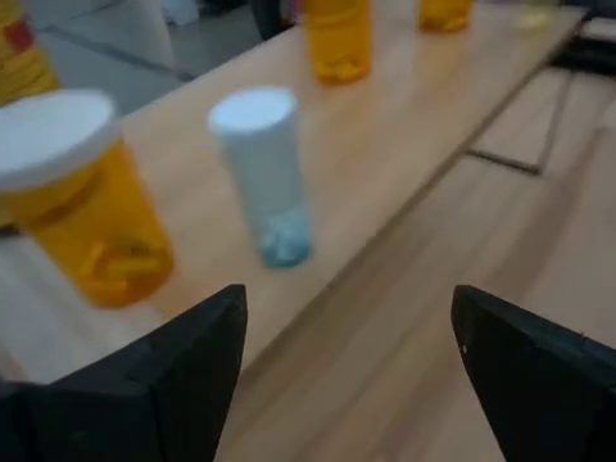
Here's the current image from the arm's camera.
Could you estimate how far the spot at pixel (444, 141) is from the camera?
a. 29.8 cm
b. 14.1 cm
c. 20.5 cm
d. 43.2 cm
c. 20.5 cm
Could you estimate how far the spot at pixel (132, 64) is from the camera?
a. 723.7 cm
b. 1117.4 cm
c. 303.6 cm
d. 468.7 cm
c. 303.6 cm
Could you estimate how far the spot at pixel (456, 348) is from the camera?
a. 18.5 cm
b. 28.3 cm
b. 28.3 cm
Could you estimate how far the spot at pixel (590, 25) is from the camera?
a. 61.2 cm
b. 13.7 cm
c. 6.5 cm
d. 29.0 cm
a. 61.2 cm
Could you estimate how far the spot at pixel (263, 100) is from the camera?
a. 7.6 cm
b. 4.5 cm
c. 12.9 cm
c. 12.9 cm
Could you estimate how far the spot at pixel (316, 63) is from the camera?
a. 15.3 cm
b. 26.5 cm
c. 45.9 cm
b. 26.5 cm
